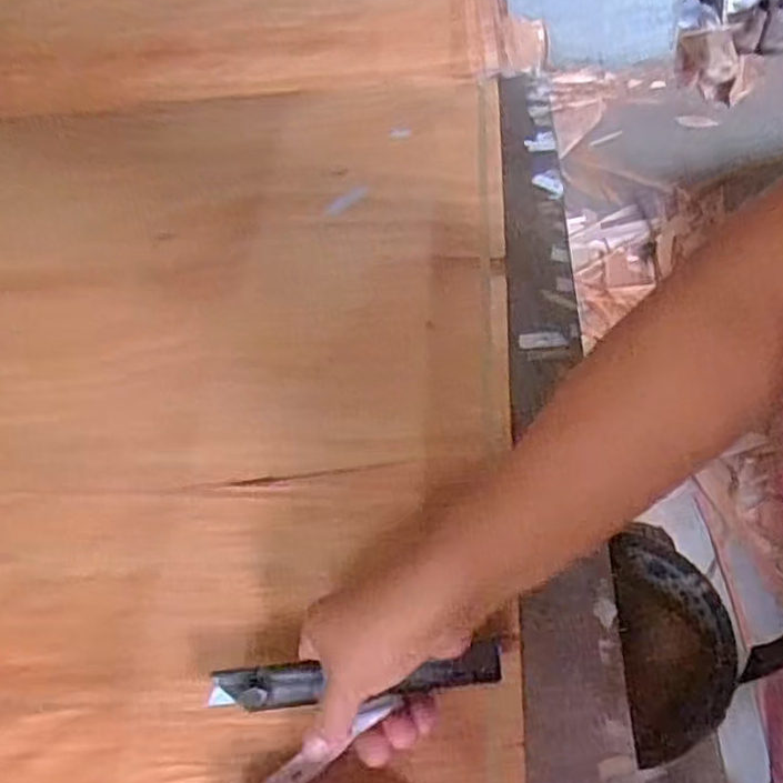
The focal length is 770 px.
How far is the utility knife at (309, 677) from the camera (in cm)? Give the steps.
Edge pixels: (209, 697), (500, 658)
True span parallel to the image plane ≈ 15.6 cm
Span in pixels = √((500 − 209)² + (697 − 658)²) = 294 px
Distance from the camera = focal length × true span / span in pixels = 770 × 15.6 / 294 = 40.9 cm
